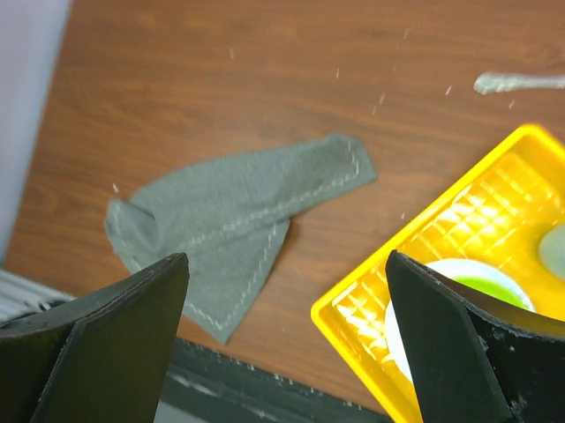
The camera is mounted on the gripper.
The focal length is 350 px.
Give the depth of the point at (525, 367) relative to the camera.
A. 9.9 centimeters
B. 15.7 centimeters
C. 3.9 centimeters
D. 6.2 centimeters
D
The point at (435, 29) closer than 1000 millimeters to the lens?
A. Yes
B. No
A
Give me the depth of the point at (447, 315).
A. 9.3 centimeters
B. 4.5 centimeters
A
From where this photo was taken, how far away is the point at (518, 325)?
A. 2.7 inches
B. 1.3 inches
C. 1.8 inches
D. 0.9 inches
A
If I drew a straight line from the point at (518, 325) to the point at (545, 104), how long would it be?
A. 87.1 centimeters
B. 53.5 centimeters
B
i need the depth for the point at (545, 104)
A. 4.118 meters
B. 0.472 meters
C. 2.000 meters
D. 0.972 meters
B
